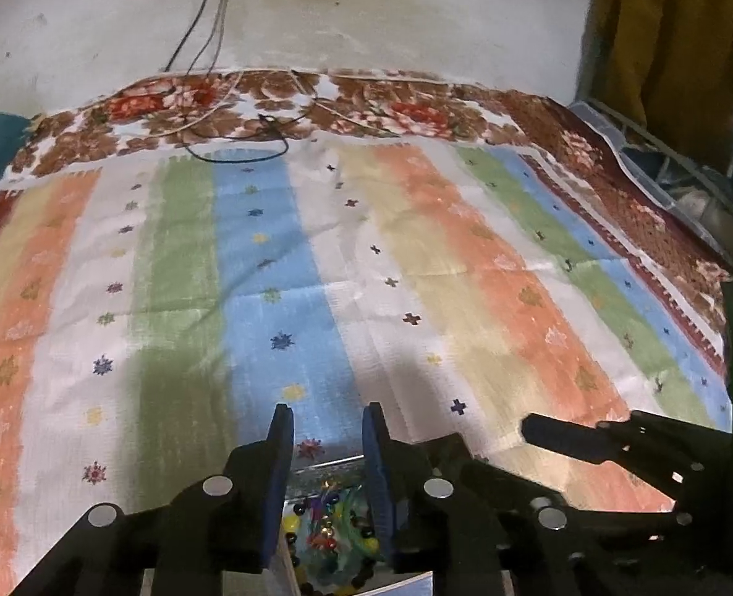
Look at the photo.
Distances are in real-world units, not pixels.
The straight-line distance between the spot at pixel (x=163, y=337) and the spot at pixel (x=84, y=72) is 836 mm.
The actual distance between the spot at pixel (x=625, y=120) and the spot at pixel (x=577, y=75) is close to 263 mm.
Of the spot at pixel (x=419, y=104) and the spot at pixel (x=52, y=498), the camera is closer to the spot at pixel (x=52, y=498).
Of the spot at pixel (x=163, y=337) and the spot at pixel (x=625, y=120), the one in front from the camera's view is the spot at pixel (x=163, y=337).
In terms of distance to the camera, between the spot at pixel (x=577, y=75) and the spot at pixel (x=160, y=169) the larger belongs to the spot at pixel (x=577, y=75).
